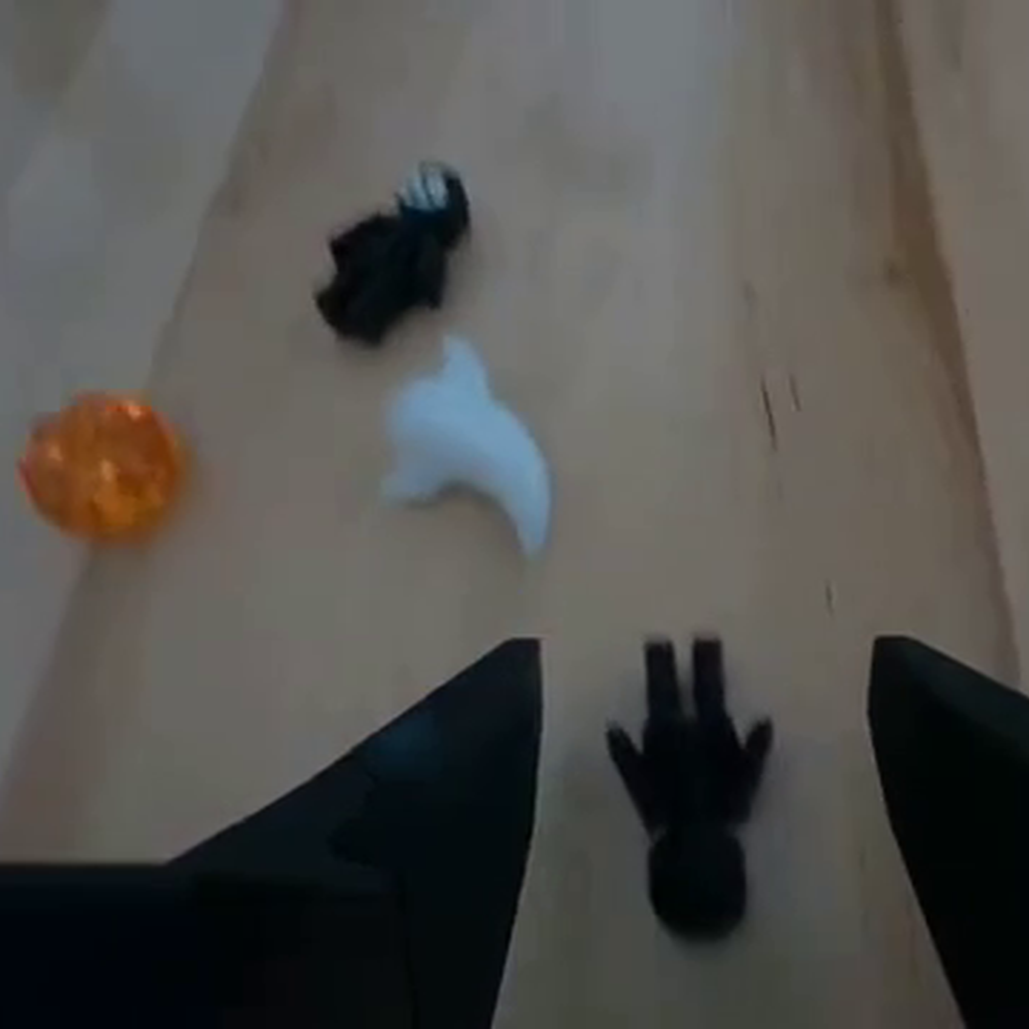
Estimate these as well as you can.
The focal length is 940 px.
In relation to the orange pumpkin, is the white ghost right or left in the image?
right
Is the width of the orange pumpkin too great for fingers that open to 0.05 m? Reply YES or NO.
NO
